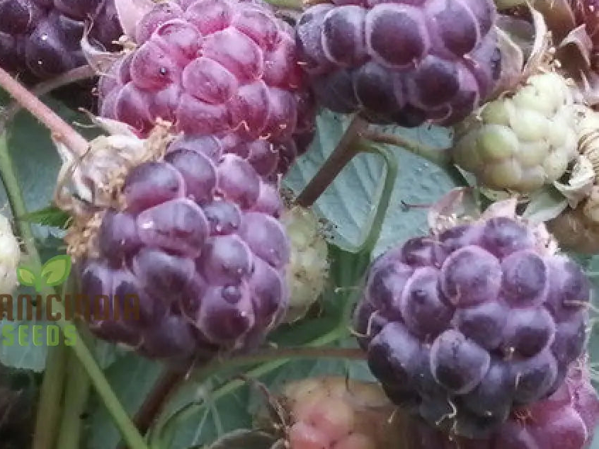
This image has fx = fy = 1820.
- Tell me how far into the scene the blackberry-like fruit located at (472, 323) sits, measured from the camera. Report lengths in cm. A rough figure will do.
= 14
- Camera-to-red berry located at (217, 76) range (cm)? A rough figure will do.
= 14
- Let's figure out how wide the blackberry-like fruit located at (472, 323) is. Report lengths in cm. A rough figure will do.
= 2
